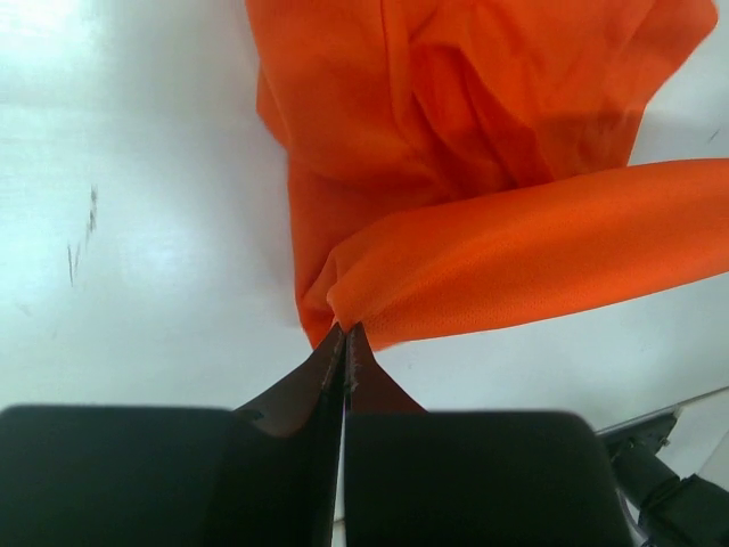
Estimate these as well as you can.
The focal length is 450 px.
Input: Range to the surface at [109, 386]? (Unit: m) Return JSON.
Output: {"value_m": 0.243}
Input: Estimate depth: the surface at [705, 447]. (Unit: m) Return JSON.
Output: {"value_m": 0.708}
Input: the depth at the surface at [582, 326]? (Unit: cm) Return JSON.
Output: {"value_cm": 40.3}
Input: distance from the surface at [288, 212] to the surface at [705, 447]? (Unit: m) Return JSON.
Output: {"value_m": 0.811}
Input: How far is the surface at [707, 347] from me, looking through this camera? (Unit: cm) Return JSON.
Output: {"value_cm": 53.8}
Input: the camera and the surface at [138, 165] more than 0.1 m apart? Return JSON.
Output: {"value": true}
